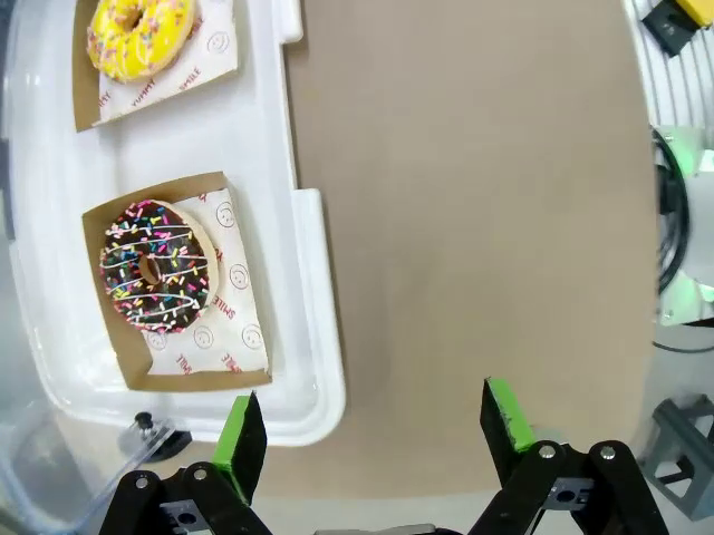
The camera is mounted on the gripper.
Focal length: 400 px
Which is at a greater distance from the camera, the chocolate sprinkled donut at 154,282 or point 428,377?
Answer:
point 428,377
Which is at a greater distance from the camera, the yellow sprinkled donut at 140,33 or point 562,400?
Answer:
point 562,400
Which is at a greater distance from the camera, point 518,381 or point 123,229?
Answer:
point 518,381
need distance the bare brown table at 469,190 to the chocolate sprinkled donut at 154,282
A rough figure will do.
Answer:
about 22 cm
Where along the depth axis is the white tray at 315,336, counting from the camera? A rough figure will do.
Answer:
about 26 cm
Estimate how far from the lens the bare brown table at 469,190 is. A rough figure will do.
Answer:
about 26 cm
